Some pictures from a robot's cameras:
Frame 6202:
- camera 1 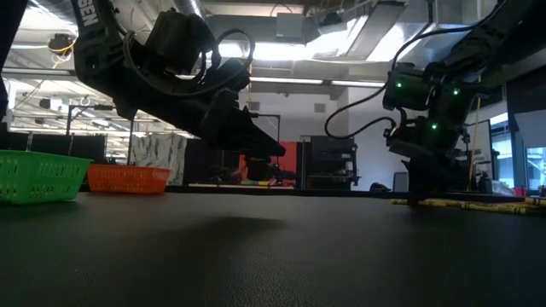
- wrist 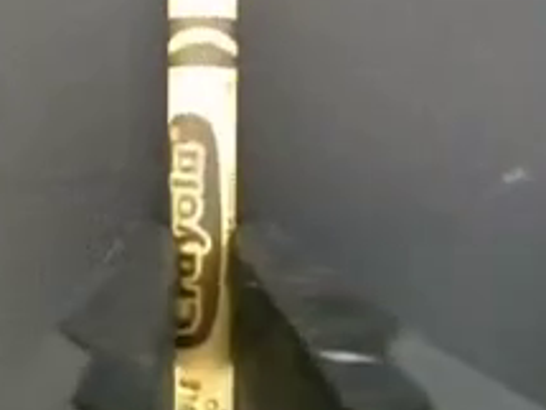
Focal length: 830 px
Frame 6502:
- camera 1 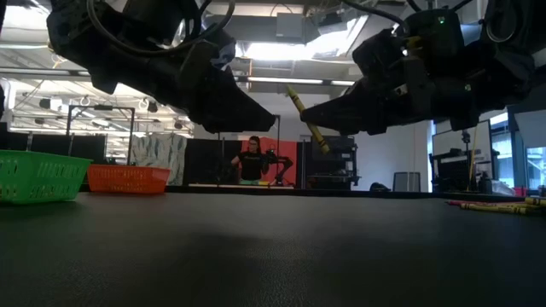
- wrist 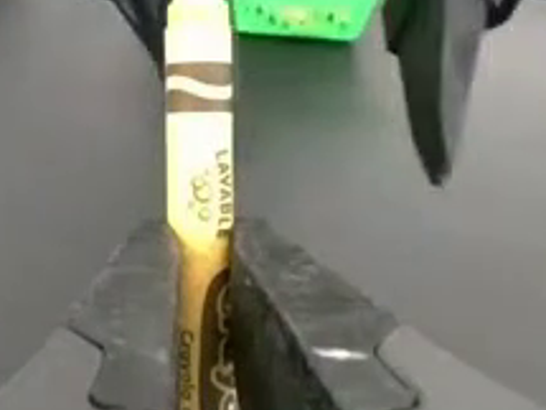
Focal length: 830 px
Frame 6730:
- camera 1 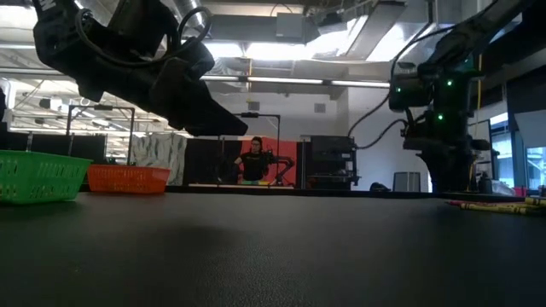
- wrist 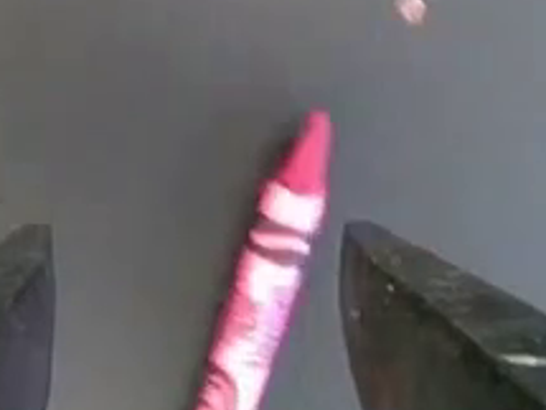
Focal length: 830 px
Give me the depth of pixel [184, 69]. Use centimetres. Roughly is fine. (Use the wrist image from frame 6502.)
10 cm
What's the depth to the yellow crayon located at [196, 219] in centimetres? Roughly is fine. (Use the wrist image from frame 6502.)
10 cm
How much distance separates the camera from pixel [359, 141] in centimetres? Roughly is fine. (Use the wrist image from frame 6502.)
35 cm
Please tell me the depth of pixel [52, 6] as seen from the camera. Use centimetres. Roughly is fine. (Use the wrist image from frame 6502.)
43 cm
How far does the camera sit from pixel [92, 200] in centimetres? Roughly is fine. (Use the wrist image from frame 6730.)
13 cm
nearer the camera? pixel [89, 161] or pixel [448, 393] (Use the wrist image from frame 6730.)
pixel [448, 393]
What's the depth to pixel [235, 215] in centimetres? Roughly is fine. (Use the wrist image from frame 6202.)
10 cm
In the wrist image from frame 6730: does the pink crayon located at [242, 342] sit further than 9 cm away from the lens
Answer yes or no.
yes
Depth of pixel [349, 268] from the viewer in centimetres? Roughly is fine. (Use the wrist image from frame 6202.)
11 cm
